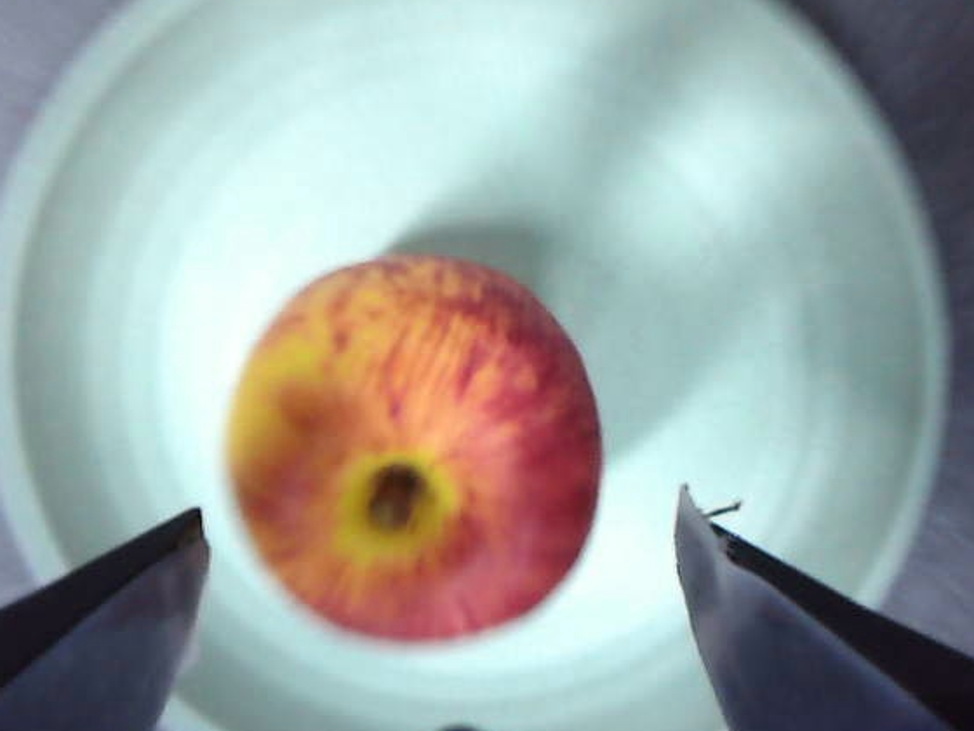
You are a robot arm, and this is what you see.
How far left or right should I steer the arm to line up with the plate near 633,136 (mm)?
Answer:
40 mm to the right
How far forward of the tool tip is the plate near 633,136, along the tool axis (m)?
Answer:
0.061 m
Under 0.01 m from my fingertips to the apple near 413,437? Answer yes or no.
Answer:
no
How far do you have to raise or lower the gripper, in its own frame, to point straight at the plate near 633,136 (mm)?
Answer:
60 mm up
